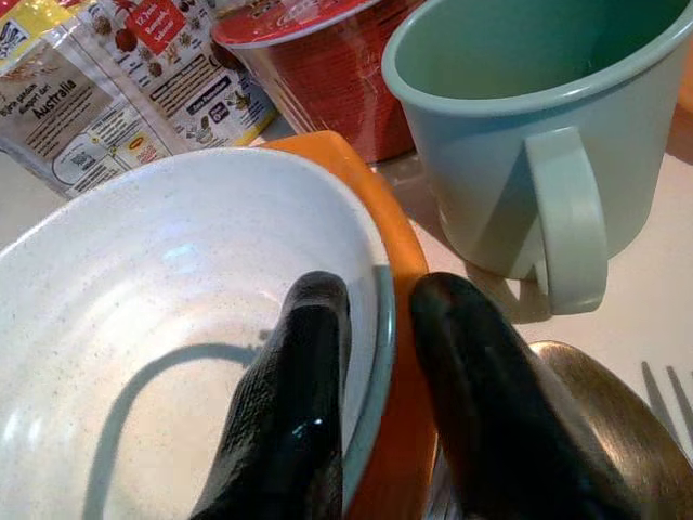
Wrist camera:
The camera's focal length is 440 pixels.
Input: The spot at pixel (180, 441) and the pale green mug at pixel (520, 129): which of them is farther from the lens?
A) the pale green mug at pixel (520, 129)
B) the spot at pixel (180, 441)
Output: B
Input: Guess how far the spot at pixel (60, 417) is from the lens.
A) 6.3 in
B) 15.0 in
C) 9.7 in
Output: A
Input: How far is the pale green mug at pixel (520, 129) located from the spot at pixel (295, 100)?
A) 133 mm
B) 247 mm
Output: A
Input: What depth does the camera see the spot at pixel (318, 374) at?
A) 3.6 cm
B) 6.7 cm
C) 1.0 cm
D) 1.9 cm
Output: B
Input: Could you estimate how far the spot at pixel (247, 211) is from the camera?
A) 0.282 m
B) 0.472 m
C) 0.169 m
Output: C
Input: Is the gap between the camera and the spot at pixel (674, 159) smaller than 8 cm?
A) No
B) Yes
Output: A
